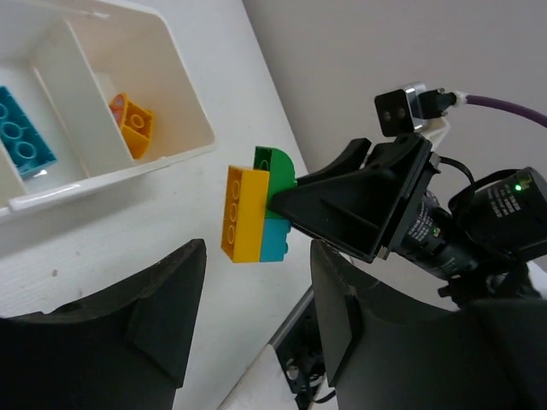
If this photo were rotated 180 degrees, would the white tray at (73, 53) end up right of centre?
Yes
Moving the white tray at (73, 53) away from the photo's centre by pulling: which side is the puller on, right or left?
Left
